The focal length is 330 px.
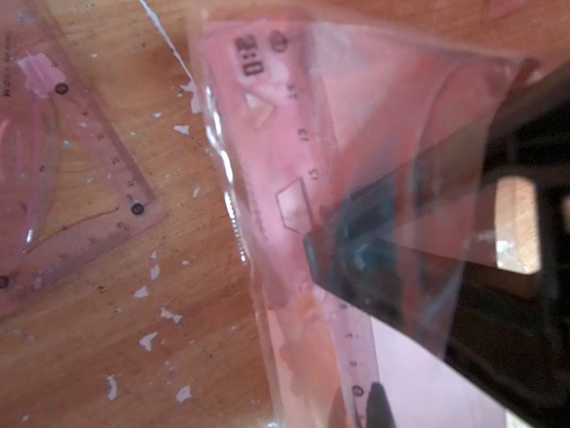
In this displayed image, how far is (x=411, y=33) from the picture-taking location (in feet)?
0.503

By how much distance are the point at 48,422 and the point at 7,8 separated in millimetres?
144

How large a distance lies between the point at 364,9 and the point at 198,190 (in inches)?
4.40

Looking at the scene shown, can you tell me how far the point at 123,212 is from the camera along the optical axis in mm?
142

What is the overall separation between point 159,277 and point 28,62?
91 mm

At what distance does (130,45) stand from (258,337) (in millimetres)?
123

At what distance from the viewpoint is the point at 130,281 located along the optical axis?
0.457ft

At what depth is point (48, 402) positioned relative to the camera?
13.4 centimetres

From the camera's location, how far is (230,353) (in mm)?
136

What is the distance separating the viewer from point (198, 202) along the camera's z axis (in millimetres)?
143

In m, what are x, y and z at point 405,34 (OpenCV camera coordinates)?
(0.060, -0.084, 0.153)

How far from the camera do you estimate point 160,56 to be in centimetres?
15.0

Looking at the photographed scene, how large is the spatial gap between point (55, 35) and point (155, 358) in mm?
123

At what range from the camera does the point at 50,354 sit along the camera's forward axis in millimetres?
136

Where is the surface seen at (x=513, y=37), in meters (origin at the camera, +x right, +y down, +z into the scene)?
(0.123, -0.090, 0.155)

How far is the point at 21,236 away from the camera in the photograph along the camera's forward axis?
14.1cm

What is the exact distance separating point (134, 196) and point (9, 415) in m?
0.079

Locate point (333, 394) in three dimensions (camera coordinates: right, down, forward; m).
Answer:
(0.020, 0.066, 0.126)
